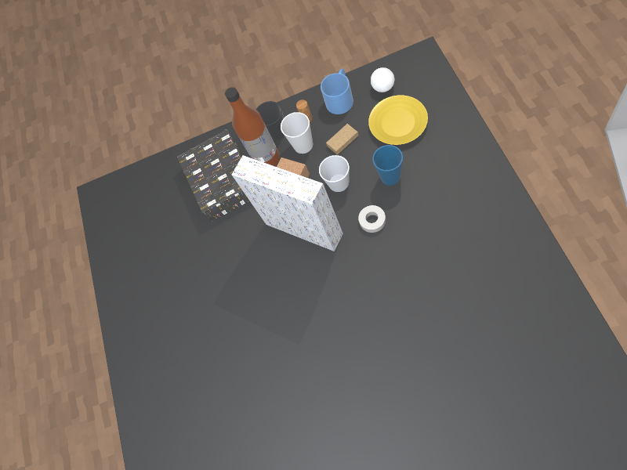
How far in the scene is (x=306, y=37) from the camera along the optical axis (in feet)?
8.887

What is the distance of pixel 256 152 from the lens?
1.469 m

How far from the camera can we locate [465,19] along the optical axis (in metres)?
2.556

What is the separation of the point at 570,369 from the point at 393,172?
59.9 centimetres

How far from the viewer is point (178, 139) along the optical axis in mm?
2628

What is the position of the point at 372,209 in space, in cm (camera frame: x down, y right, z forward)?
(-6.5, 15.2, 141.8)

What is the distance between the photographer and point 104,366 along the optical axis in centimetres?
225.2

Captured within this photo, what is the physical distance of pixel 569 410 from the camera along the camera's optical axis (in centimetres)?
116.6

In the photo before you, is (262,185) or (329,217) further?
(329,217)

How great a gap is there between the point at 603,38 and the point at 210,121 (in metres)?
1.776

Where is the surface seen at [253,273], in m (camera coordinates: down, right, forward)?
(0.101, -0.156, 1.437)

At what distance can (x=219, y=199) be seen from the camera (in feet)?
4.835

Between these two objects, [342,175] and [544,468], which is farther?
[342,175]

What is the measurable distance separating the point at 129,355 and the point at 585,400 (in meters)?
1.076

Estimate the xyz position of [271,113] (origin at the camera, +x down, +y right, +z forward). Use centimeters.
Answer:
(-34.5, -11.9, 156.6)

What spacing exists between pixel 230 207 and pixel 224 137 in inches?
8.01

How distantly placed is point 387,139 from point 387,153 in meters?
0.096

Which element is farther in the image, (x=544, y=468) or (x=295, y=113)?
(x=295, y=113)

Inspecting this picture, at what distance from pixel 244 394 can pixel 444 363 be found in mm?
476

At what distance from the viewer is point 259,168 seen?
1.225m

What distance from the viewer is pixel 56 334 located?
2.353 m
